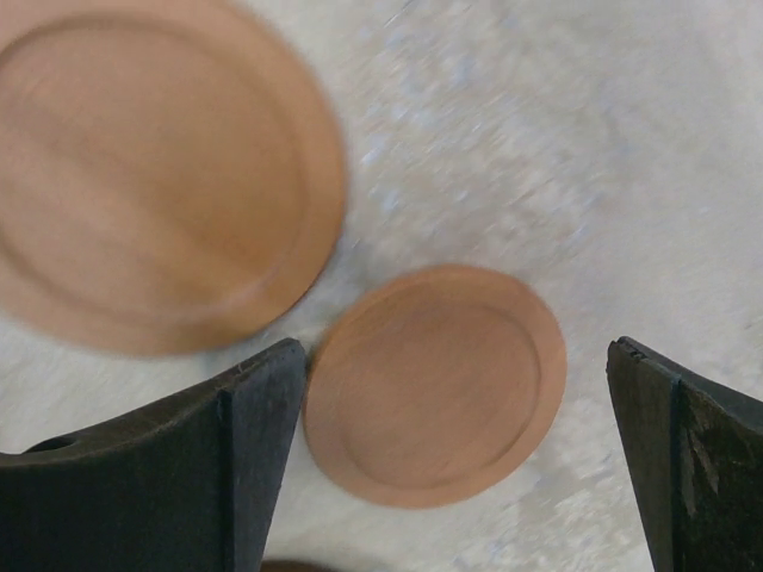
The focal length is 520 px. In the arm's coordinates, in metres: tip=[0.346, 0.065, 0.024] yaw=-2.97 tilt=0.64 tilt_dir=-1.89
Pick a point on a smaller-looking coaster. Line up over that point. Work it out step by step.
Smaller-looking coaster: at (434, 381)
Going straight down, the gripper lands at: (440, 329)
Offset right in the picture ≈ -0.002 m
Offset up in the picture ≈ -0.018 m
Picture right, in the arm's axes = (cos(yaw), sin(yaw)) = (cos(-2.97), sin(-2.97)) = (-0.985, -0.171)
Picture up, in the arm's axes = (-sin(yaw), cos(yaw)) = (0.171, -0.985)
Move = offset right × picture right + offset up × picture up = -0.002 × (-0.985, -0.171) + (-0.018) × (0.171, -0.985) = (-0.001, 0.018) m
Target = tip + move = (0.346, 0.065) + (-0.001, 0.018) = (0.345, 0.083) m
Distance to move = √((-0.001)² + 0.018²) = 0.018 m
Lined up to begin with (within 0.02 m)? 0.018 < 0.02, so yes
